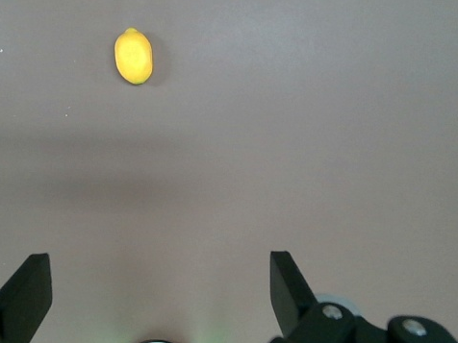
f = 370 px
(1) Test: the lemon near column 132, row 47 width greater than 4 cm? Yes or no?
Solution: yes
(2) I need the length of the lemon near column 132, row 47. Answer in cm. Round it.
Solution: 9 cm
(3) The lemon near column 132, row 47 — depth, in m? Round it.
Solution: 0.59 m
